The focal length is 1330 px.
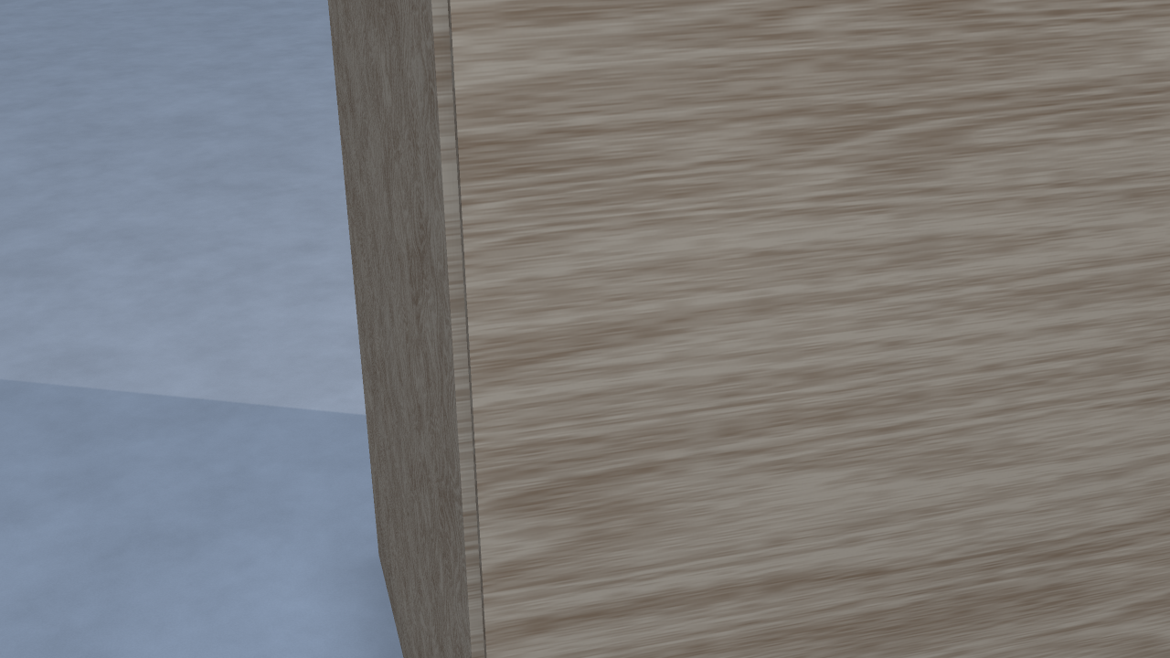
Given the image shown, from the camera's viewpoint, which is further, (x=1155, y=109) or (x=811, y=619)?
(x=811, y=619)

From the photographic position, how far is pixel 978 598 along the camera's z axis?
1.358ft

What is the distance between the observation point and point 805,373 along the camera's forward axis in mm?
365

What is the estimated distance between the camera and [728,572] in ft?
1.26

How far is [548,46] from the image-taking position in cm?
31.1

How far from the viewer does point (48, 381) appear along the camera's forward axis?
907mm

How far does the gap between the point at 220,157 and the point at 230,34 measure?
0.70m

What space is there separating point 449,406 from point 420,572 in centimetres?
15.5

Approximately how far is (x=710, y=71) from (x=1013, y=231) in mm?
103

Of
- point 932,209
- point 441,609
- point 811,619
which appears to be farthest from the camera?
point 441,609

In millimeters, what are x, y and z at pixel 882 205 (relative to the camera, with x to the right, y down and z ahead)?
(78, -33, 351)

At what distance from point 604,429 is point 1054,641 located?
0.18 m

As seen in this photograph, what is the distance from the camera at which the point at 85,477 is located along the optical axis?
2.573 ft

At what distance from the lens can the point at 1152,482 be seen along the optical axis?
415 millimetres

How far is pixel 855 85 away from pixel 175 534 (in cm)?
51.6

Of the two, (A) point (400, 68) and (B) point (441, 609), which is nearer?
(A) point (400, 68)

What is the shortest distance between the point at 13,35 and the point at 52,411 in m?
1.41

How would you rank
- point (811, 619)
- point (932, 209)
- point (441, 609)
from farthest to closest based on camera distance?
point (441, 609) > point (811, 619) > point (932, 209)

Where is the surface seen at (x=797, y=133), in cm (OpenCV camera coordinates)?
(5.4, -4.9, 33.7)

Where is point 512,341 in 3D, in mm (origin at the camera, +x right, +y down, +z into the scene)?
(-18, 3, 338)

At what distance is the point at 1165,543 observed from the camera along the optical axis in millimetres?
427

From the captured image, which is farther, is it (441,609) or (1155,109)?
(441,609)

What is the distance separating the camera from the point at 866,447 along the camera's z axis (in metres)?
0.38
